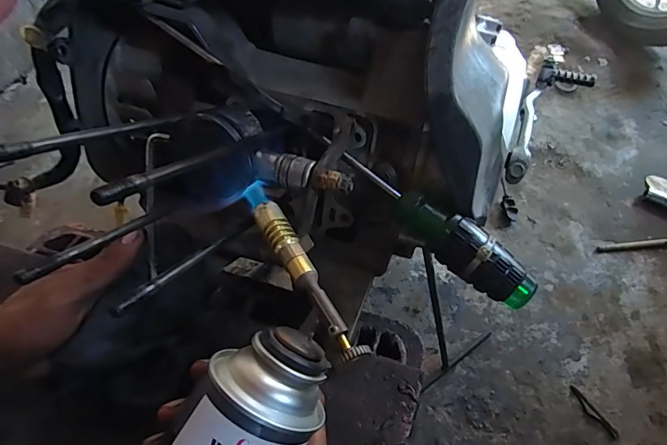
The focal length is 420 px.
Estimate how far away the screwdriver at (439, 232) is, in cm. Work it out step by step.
Edge pixels: (341, 156), (530, 299)
Actual size across the line of sight: about 16.0 cm
Size in pixels = sqrt((530 - 341)^2 + (299 - 156)^2) = 237 px
Depth = focal length * actual size / size in pixels = 420 * 16.0 / 237 = 28.4 cm
